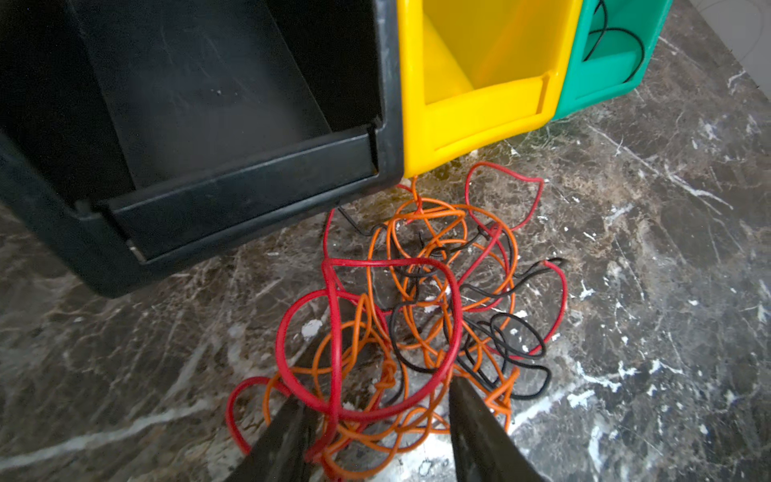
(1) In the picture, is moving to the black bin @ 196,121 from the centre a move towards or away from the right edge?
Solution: away from
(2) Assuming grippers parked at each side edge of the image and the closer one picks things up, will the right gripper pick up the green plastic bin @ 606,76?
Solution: yes
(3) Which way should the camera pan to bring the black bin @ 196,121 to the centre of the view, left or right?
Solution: left
